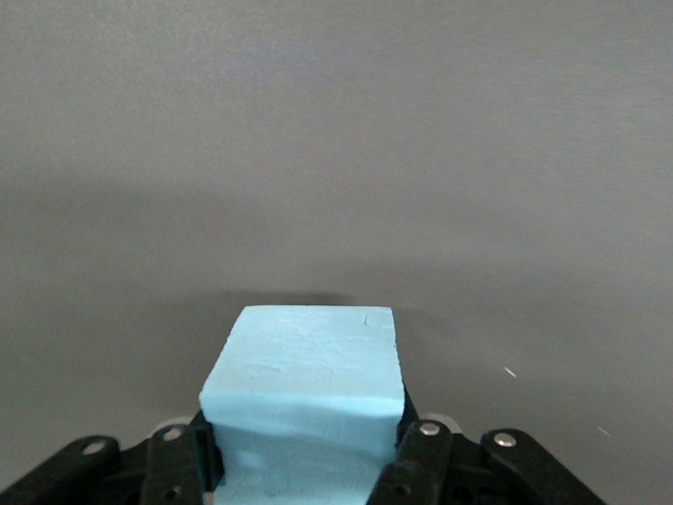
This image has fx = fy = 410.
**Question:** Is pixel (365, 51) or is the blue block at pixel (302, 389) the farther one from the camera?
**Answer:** pixel (365, 51)

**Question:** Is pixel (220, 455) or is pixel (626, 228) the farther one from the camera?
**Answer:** pixel (626, 228)

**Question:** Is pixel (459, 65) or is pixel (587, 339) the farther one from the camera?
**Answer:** pixel (587, 339)

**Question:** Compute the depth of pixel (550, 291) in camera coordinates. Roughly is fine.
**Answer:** 20 cm

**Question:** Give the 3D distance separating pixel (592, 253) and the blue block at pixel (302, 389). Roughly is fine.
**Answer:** 16 cm

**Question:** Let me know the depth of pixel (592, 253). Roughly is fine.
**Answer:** 19 cm

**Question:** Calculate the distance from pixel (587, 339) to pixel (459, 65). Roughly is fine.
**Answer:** 15 cm

